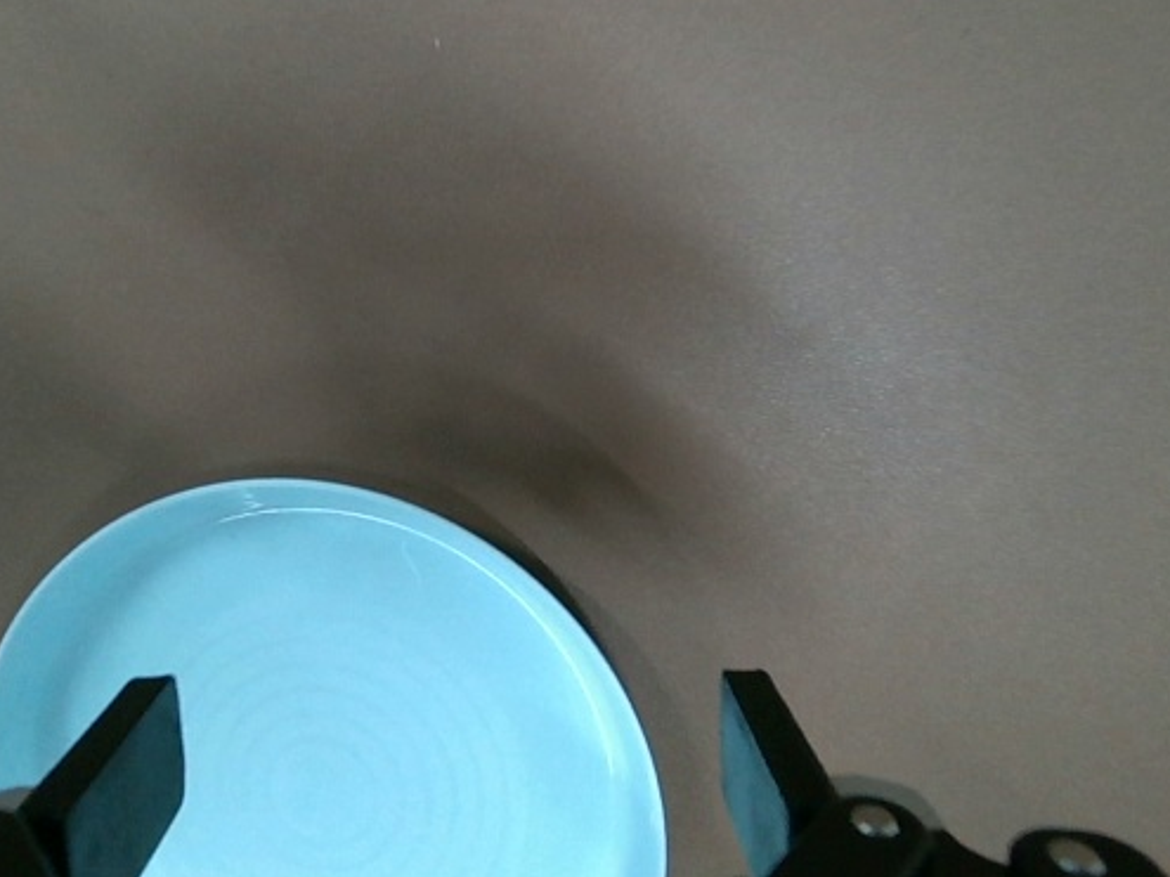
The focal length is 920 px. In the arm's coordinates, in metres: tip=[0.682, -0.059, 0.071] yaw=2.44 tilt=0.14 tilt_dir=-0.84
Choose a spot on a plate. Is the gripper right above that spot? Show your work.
Plate: at (414, 736)
Where the gripper would land: (499, 576)
Gap right in the picture ≈ -0.024 m
Gap up in the picture ≈ -0.048 m
Picture right, in the arm's axes = (cos(yaw), sin(yaw)) = (cos(2.44), sin(2.44)) = (-0.764, 0.645)
Picture up, in the arm's axes = (-sin(yaw), cos(yaw)) = (-0.645, -0.764)
Move = gap right × picture right + gap up × picture up = -0.024 × (-0.764, 0.645) + (-0.048) × (-0.645, -0.764) = (0.049, 0.021) m
Goal = tip + move = (0.682, -0.059) + (0.049, 0.021) = (0.731, -0.038) m
Length of the move = √(0.049² + 0.021²) = 0.053 m
Lined up (within 0.02 m)? 0.053 ≥ 0.02, so no
